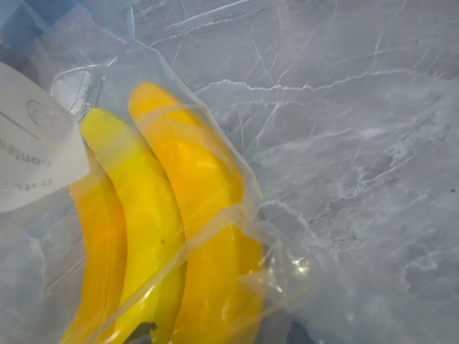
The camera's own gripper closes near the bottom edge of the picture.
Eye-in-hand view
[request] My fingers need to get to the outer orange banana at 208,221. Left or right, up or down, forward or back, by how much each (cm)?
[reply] left 0.6 centimeters, up 3.2 centimeters and forward 3.0 centimeters
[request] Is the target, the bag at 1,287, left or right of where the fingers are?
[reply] left
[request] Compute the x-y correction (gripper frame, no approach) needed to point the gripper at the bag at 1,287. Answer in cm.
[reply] left 17.7 centimeters and down 5.3 centimeters
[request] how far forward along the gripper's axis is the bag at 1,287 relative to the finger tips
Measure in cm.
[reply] 7.6 centimeters
